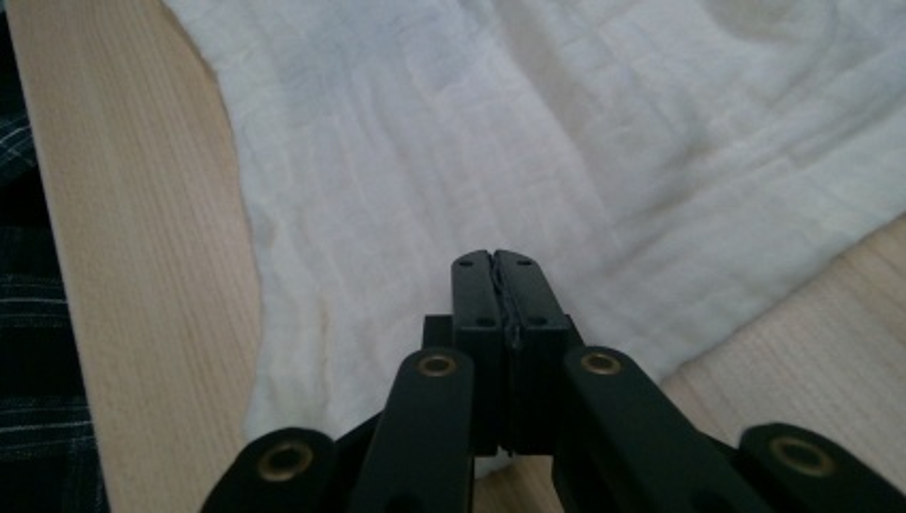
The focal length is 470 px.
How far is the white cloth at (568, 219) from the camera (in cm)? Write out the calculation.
Physical size ~ 16.3 cm
Edges: (251, 219), (892, 219)
Size in pixels = 892 - 251 = 641 px
Depth = focal length * physical size / size in pixels = 470 * 16.3 / 641 = 12.0 cm
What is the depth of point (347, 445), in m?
0.063
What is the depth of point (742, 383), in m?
0.100
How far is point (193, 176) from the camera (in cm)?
14.1
